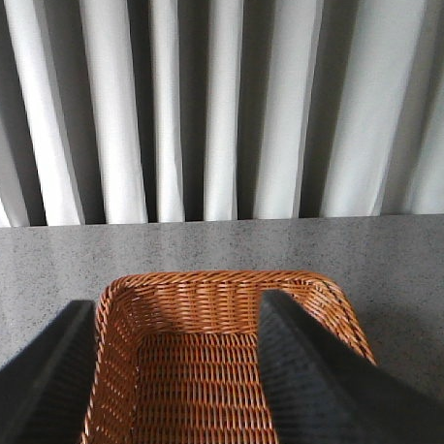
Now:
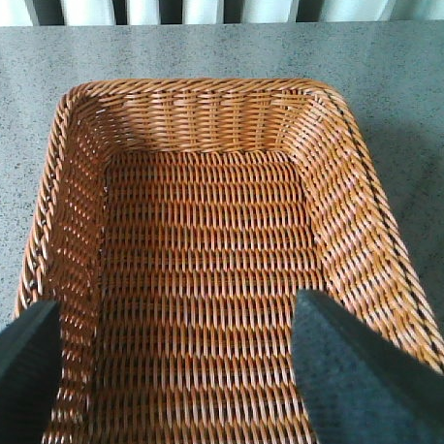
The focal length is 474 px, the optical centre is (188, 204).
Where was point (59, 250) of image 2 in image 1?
[98, 428]
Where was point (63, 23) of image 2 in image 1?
[105, 222]
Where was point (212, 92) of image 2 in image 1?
[229, 282]
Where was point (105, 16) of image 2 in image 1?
[139, 216]
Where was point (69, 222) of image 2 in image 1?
[106, 401]
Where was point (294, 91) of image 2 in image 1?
[298, 282]
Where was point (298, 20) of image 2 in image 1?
[300, 216]
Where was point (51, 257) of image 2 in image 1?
[92, 434]
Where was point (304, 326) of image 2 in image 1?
on the gripper
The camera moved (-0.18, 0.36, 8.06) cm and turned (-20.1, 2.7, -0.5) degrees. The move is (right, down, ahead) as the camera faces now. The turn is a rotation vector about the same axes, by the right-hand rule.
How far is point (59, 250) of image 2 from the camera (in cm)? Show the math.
Same point in image 1: (98, 428)
Lens distortion: small
Without the rotation = (98, 428) rotated by (20.1, -2.7, 0.5) degrees = (83, 247)
Disparity in x = 83 - 59 = 24 px
Pixels from centre = 83 - 188 = -105 px
Depth = (focal length * move right - pixels from centre * move ahead) / disparity = (474 * (-0.18) - (-105) * 8.06) / 24 = (-85.32 - (-846.3)) / 24 = 760.98 / 24 = 31.7 cm
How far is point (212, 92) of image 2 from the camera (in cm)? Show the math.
Same point in image 1: (229, 282)
Lens distortion: small
Without the rotation = (229, 282) rotated by (20.1, -2.7, 0.5) degrees = (207, 114)
Disparity in y = 114 - 92 = 22 px
Pixels from centre = 114 - 204 = -90 px
Depth = (focal length * move down - pixels from centre * move ahead) / disparity = (474 * 0.36 - (-90) * 8.06) / 22 = (170.64 - (-725.4)) / 22 = 896.04 / 22 = 40.7 cm
